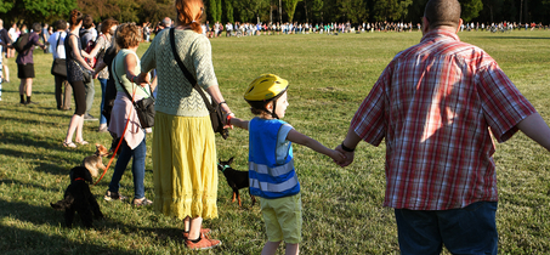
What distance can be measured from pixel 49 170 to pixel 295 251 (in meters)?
4.91

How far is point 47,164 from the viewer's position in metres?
7.92

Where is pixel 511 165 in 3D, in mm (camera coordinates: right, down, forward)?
(3215, 523, 7594)

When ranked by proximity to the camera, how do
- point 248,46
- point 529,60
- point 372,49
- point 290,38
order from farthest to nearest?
1. point 290,38
2. point 248,46
3. point 372,49
4. point 529,60

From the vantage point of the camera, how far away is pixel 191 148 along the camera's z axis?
457 cm

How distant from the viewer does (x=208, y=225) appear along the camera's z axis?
5.48 metres

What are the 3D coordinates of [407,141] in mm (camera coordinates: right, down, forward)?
(726, 78, 3063)

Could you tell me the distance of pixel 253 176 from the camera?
153 inches

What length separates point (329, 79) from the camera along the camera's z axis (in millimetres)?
19066

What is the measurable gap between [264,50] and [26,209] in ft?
103

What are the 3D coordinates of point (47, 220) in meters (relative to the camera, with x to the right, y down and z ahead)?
(-2.31, 0.95, 5.59)

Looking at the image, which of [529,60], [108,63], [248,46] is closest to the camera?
[108,63]

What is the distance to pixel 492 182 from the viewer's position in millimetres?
3052

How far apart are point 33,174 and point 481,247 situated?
6.13 m

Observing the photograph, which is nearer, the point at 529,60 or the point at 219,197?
the point at 219,197

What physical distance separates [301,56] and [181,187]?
26.0m

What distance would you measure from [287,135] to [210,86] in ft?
3.18

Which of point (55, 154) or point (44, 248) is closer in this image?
point (44, 248)

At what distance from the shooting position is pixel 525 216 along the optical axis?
18.1ft

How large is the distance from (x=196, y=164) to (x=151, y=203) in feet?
5.76

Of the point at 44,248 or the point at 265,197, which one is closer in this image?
the point at 265,197

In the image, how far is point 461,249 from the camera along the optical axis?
3087 millimetres

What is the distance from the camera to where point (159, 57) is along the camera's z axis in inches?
179
